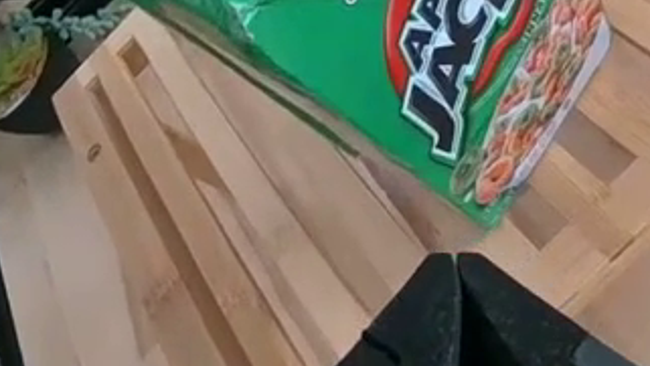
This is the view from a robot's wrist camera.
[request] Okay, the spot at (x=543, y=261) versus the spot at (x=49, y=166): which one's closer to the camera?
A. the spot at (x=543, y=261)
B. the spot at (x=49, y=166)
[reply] A
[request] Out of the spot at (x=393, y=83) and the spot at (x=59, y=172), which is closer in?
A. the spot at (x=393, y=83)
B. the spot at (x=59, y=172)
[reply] A
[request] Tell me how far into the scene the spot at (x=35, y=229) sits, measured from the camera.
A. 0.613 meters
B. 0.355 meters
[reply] A
